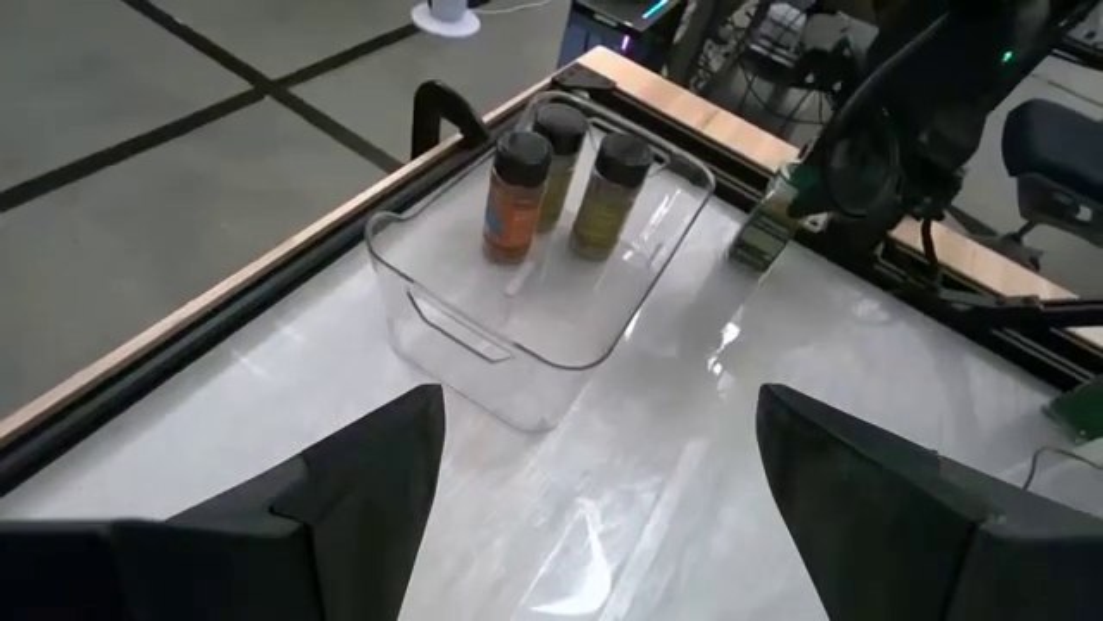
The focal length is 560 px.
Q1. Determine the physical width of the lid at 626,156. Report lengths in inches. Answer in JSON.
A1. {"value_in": 1.7}

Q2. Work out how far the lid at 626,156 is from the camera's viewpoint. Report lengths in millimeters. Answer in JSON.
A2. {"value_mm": 440}

